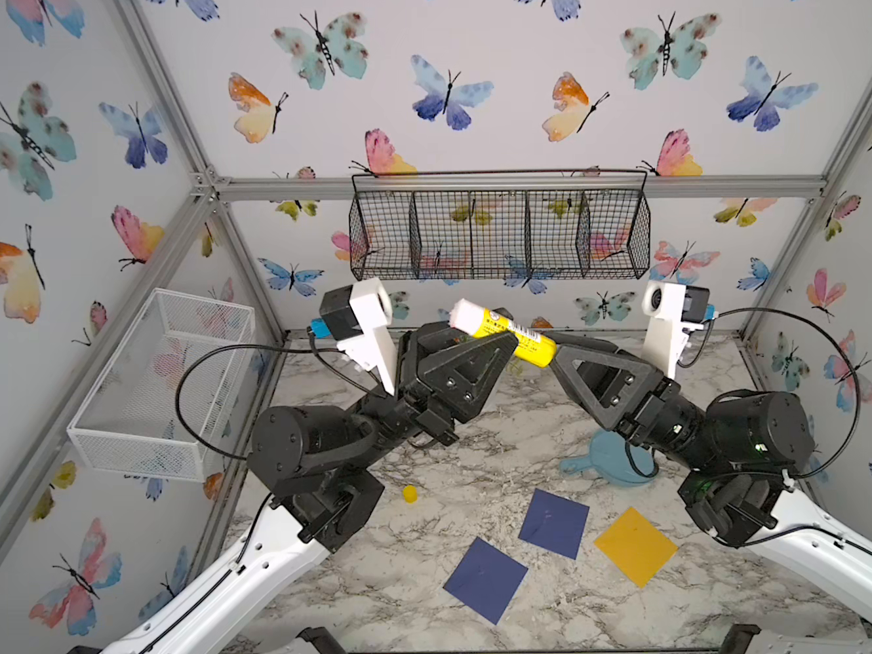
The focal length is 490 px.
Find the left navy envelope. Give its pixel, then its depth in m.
(486, 578), 0.868 m
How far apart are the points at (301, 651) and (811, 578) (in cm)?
59.1
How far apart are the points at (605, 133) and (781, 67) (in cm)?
29.3
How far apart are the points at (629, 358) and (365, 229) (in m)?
0.76
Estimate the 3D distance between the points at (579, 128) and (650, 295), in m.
0.59
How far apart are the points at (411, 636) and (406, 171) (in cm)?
83.5
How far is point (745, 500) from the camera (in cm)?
46.6
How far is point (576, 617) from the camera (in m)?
0.82
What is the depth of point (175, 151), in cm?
87.5
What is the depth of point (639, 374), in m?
0.41
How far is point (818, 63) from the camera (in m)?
0.82
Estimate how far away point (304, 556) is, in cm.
43.9
